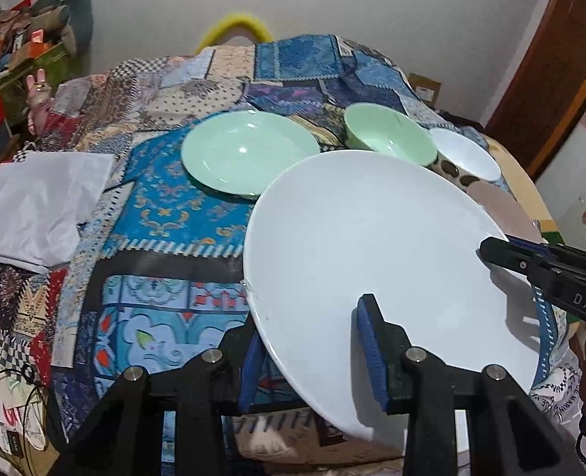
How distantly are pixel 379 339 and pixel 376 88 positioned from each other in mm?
685

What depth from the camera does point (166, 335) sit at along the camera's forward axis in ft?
0.665

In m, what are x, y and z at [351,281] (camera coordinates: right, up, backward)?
(0.029, -0.022, -0.131)

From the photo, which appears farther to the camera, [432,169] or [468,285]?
[432,169]

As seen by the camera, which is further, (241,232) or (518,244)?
(241,232)

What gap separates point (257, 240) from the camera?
11.6cm

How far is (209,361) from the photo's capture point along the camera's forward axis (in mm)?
77

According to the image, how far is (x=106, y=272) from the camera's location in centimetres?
23.1

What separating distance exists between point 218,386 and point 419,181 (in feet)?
0.581

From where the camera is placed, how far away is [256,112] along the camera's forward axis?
15.70 inches

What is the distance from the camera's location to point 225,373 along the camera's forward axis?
0.075 metres

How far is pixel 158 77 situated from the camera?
72.3cm

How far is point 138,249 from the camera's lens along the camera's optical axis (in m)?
0.240

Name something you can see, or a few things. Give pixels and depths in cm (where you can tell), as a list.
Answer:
- large white plate [369,254]: 14.3 cm
- patchwork cloth [161,214]: 27.1 cm
- wooden door [569,58]
- folded white cloth [36,209]

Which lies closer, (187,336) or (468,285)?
(468,285)

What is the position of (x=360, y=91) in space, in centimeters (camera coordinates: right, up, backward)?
(15.3, 34.4, -55.9)

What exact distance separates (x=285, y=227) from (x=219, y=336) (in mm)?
137

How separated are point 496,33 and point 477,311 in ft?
7.672
